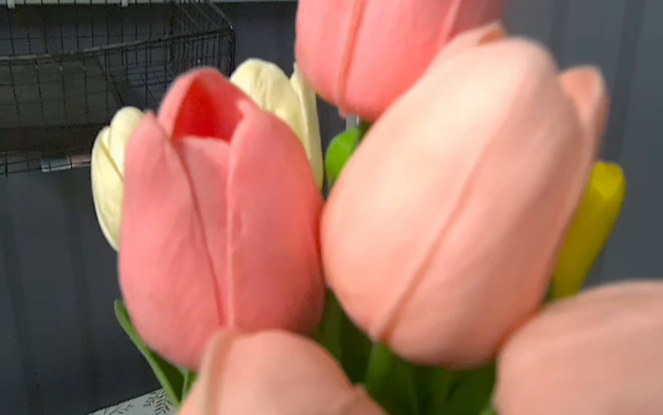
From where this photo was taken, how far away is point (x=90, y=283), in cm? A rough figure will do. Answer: 50
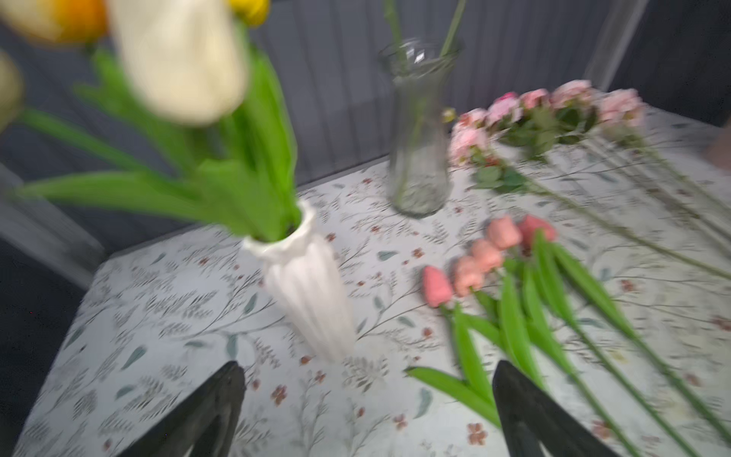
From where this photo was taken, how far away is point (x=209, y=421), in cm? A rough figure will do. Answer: 8
